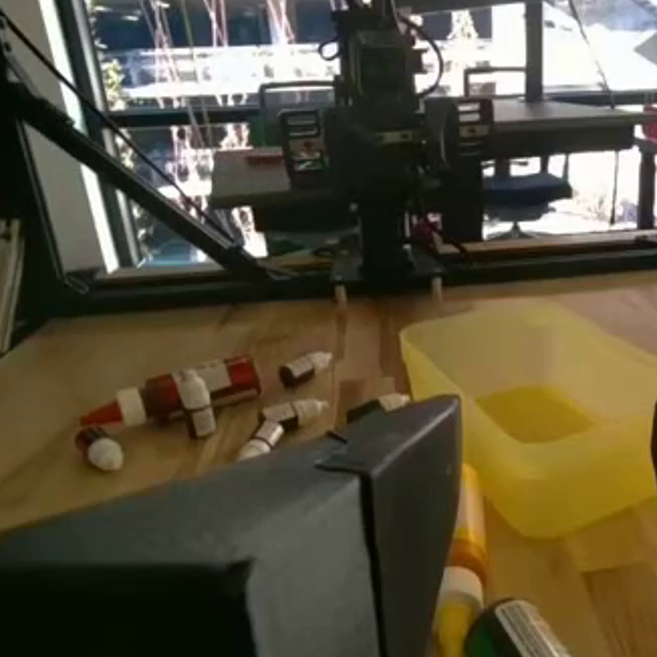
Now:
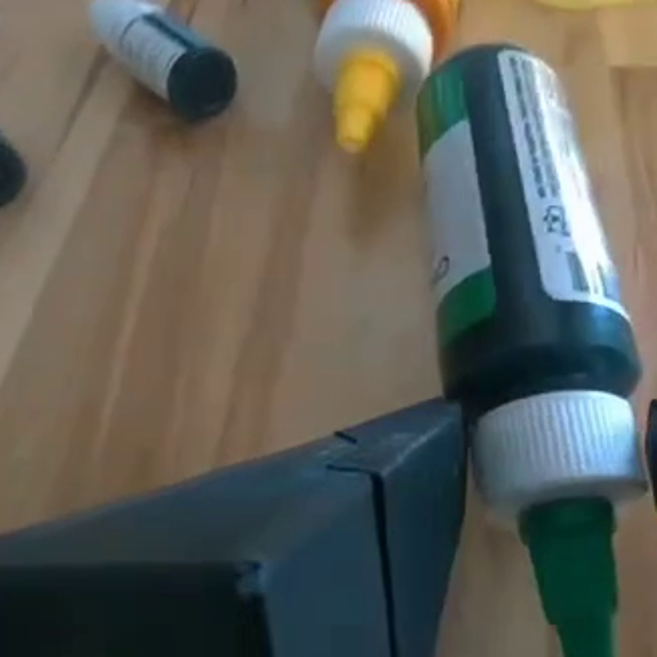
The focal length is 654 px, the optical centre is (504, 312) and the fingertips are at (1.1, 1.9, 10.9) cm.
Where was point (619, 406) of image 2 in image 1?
out of view
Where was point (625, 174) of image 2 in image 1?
[604, 639]
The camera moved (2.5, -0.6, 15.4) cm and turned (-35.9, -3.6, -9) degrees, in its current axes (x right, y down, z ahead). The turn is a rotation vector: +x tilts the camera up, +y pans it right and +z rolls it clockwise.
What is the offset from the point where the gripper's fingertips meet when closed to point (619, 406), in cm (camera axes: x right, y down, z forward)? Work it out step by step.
Same point in image 1: out of view, so can't triangulate
Depth by eye ~ 10.0 cm
Right of the camera = (x - centre x) * depth / focal length = (619 - 504) * 10.0 / 654 = 1.8 cm
Down from the camera = (y - centre y) * depth / focal length = (406 - 312) * 10.0 / 654 = 1.4 cm
Offset = (right, down, depth) - fingertips = (1.8, 1.4, 10.0) - (1.1, 1.9, 10.9) = (0.7, -0.5, -0.9) cm
Is that point where the fingertips would close? yes
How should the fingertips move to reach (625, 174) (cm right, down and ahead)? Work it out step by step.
Same point in image 1: (604, 639)
Lens distortion: too large to triangulate
Depth by eye ~ 17.7 cm
Right of the camera = (x - centre x) * depth / focal length = (625 - 504) * 17.7 / 654 = 3.3 cm
Down from the camera = (y - centre y) * depth / focal length = (174 - 312) * 17.7 / 654 = -3.7 cm
Offset = (right, down, depth) - fingertips = (3.3, -3.7, 17.7) - (1.1, 1.9, 10.9) = (2.2, -5.6, 6.8) cm
Is that point where the fingertips would close? no
